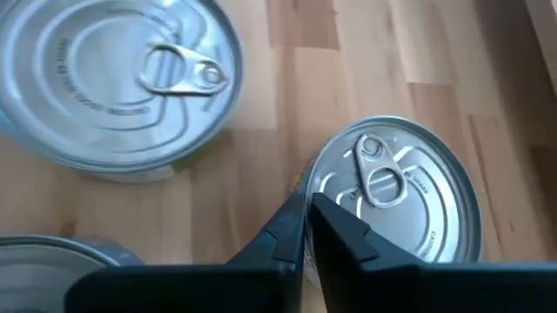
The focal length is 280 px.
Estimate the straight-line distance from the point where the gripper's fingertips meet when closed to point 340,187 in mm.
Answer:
21

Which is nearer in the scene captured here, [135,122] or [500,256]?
[135,122]

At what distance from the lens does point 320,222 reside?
0.087 metres

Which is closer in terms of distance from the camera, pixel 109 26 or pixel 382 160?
pixel 109 26

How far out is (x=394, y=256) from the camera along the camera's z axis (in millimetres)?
62

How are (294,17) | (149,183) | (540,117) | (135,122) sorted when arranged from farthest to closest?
(540,117) > (294,17) > (149,183) > (135,122)

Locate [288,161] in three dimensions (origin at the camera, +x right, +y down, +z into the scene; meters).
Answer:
(0.002, 0.002, 0.144)

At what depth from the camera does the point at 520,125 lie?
0.198m

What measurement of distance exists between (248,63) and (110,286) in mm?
132

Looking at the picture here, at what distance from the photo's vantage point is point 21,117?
0.086m

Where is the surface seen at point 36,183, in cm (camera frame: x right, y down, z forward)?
(-10.0, 1.0, 11.3)

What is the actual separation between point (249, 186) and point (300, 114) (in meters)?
0.048

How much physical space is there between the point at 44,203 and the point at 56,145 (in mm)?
40

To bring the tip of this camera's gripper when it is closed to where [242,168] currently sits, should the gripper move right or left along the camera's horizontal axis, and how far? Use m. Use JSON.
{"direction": "left", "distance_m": 0.031}

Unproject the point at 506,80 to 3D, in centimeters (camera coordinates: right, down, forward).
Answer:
(16.3, -5.6, 20.4)

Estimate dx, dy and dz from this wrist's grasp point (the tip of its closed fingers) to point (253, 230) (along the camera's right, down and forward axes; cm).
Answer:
(-2.5, 1.6, 2.3)

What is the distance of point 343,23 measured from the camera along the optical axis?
6.83 inches

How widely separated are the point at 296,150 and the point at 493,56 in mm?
174

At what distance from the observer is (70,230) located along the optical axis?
0.112 meters

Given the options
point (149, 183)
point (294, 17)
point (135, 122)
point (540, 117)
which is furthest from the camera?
point (540, 117)

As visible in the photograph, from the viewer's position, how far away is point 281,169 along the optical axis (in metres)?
0.142

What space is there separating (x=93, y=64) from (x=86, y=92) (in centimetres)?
1.1

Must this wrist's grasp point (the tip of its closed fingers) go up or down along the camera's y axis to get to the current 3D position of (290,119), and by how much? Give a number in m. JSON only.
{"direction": "up", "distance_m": 0.038}

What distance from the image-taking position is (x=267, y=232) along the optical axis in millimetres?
73

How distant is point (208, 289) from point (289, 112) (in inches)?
4.82

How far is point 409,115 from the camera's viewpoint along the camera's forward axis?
0.172 m

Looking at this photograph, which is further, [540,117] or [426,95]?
[540,117]
